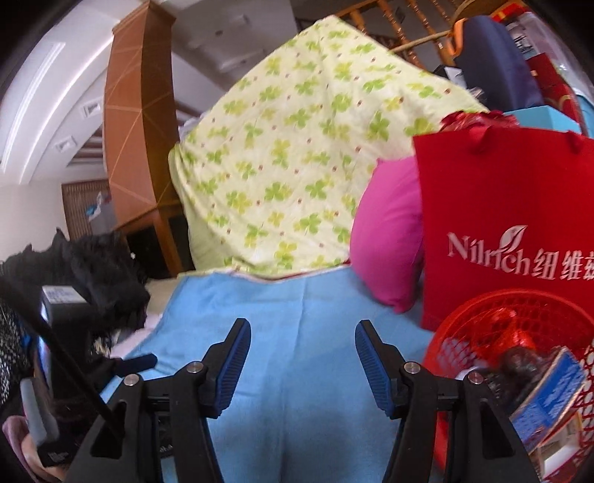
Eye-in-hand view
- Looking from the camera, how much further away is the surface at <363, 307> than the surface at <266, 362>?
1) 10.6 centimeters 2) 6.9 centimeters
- 1
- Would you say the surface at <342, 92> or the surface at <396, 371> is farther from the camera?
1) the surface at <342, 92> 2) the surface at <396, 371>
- 1
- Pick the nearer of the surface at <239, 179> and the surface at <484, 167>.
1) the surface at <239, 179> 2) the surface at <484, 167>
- 2
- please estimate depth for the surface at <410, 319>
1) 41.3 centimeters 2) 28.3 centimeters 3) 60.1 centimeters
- 1
